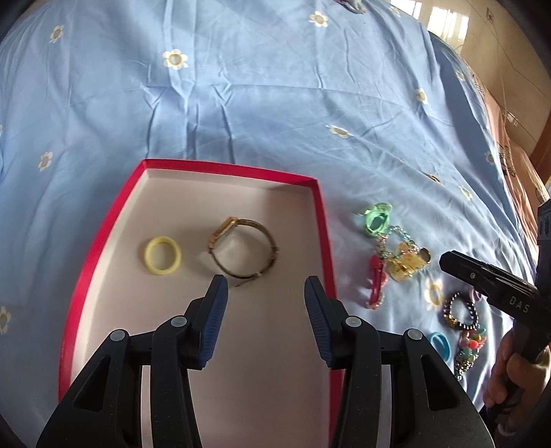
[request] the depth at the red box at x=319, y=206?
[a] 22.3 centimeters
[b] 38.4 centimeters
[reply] a
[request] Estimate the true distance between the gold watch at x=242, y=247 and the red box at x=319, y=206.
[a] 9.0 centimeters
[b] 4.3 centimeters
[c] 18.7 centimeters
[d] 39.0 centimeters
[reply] a
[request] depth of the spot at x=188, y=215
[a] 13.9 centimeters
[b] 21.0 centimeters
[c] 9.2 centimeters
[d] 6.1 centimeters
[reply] b
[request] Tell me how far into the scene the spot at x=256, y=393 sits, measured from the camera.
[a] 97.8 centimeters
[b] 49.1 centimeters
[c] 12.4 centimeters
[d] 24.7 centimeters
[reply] c
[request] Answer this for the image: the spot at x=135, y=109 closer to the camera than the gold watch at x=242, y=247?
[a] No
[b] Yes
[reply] a
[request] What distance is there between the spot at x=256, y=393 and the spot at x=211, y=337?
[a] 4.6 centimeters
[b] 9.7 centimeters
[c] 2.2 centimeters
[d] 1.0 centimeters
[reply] b
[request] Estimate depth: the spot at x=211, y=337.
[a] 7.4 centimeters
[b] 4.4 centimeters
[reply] a
